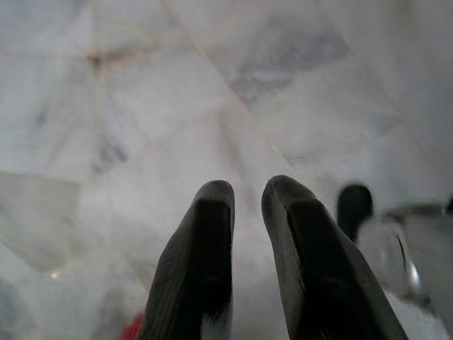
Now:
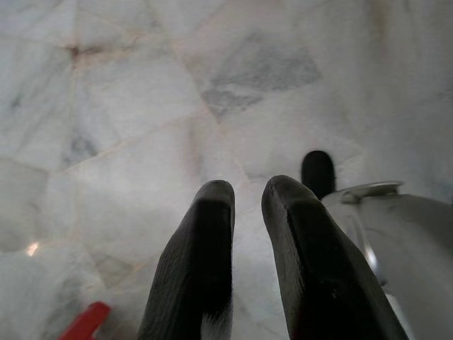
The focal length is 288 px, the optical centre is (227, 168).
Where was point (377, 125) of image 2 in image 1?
[415, 92]
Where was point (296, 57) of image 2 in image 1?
[322, 34]
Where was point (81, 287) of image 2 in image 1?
[124, 300]
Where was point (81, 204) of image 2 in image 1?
[115, 212]
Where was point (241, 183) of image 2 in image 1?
[280, 169]
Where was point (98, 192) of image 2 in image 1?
[133, 198]
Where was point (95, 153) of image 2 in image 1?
[125, 158]
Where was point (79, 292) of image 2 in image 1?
[123, 305]
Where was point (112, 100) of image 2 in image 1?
[138, 103]
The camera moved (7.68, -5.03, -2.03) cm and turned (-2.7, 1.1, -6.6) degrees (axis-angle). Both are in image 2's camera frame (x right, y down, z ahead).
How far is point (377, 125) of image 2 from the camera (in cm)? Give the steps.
Match in image 1: (415, 92)
Lens distortion: small
Corrected for the turn = (415, 92) rotated by (2.7, -1.1, 6.6) degrees = (418, 100)
Disparity in x = 418 − 377 = 41 px
Pixels from centre = 418 − 227 = 191 px
Depth = (focal length × move right − pixels from centre × move ahead) / disparity = (288 × 7.68 − 191 × (-2.03)) / 41 = (2211.84 − (-387.73)) / 41 = 2599.57 / 41 = 63.4 cm
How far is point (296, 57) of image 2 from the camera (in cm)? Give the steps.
Match in image 1: (322, 34)
Lens distortion: small
Corrected for the turn = (322, 34) rotated by (2.7, -1.1, 6.6) degrees = (334, 30)
Disparity in x = 334 − 296 = 38 px
Pixels from centre = 334 − 227 = 107 px
Depth = (focal length × move right − pixels from centre × move ahead) / disparity = (288 × 7.68 − 107 × (-2.03)) / 38 = (2211.84 − (-217.21)) / 38 = 2429.05 / 38 = 63.9 cm
